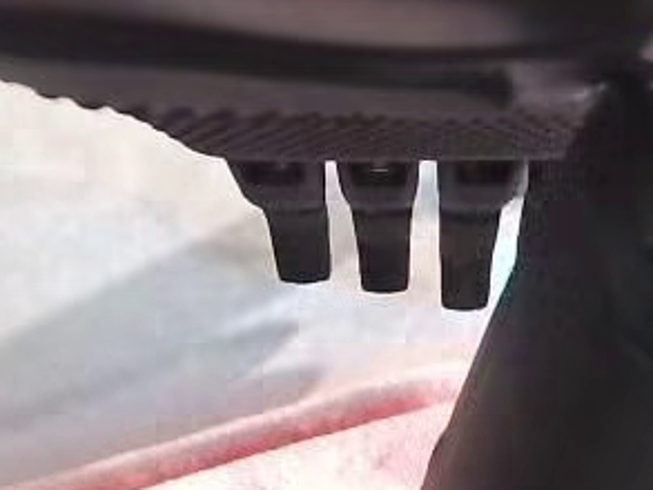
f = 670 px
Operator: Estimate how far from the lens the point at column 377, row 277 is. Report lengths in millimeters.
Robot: 180 mm.
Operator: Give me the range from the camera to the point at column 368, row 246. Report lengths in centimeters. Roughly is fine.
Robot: 17 cm.
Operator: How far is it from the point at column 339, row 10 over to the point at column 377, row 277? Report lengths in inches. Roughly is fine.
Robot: 5 in.
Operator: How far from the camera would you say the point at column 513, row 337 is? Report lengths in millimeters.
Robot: 60 mm.
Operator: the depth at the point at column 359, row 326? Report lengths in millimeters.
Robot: 210 mm.
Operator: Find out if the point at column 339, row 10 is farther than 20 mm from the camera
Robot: Yep.
